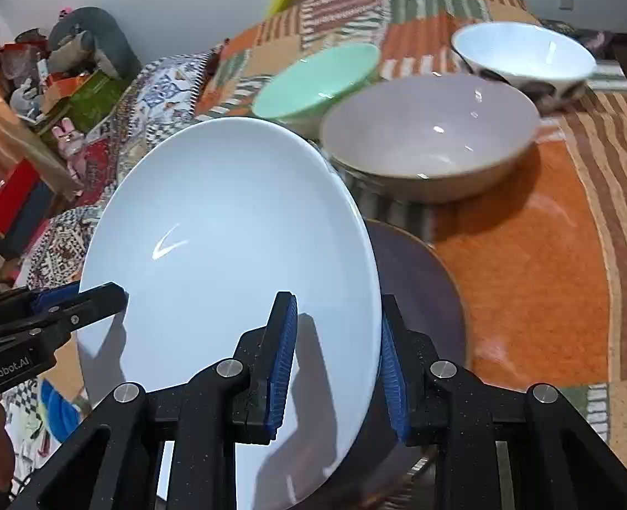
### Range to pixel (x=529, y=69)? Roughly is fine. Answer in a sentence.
Pixel (x=529, y=69) sits about 0.26 m away.

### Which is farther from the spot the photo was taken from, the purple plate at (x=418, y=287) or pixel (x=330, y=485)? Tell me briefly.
Looks like the purple plate at (x=418, y=287).

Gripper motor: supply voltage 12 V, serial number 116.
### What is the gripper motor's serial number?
The gripper motor's serial number is 116.

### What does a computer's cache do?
It keeps often-used data close at hand so that it can be reached faster.

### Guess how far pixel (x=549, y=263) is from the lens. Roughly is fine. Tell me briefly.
0.17 m.

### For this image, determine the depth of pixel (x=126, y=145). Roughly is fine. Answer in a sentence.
I'd say 0.73 m.

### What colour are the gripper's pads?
Blue.

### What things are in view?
There are two plates, three bowls, a patchwork-style cloth, some toys and black gripper jaws with blue pads.

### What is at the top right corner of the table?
A white bowl with a dark pattern outside.

